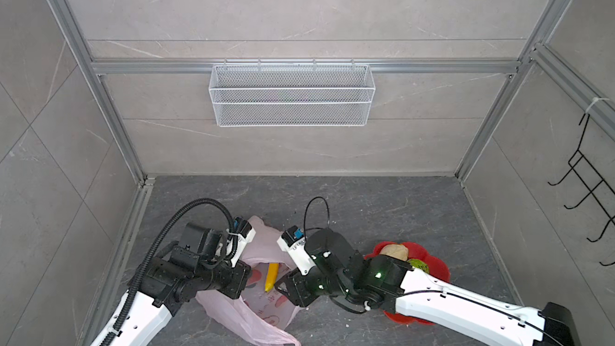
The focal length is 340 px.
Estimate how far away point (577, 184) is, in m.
0.786
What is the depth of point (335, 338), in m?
0.862
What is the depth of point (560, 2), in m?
0.807
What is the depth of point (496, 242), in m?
1.109
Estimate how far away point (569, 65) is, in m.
0.809
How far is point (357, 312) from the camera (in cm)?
62.6
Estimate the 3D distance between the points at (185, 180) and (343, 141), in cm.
58.0
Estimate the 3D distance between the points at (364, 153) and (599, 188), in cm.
64.1
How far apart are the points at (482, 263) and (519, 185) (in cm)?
25.1
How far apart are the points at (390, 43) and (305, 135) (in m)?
0.389
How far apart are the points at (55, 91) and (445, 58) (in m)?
1.012
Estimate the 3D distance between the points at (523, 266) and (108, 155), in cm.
128.9
